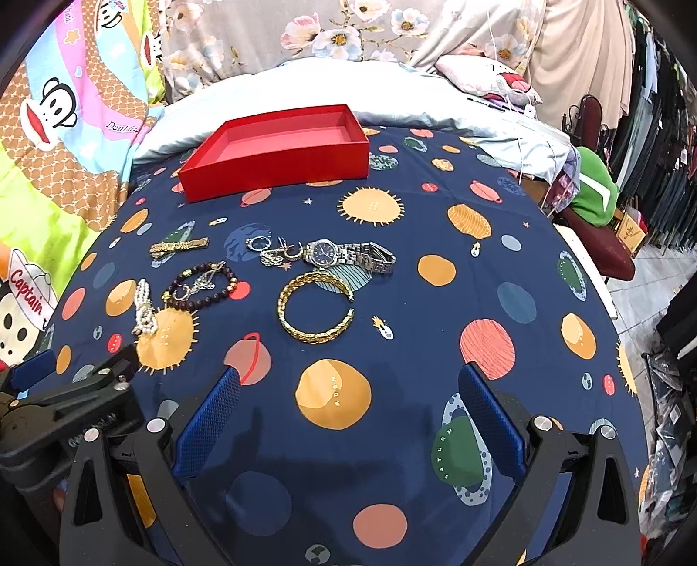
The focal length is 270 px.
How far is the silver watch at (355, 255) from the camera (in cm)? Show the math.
Actual span ≈ 7.8 cm
Edges: (303, 251), (395, 259)
Apparent span = √((395 - 303)² + (259 - 251)²) = 92 px
Distance = focal length × actual span / apparent span = 270 × 7.8 / 92 = 22.9 cm
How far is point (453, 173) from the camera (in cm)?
34.3
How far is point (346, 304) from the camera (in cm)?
20.4
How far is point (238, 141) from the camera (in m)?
0.435
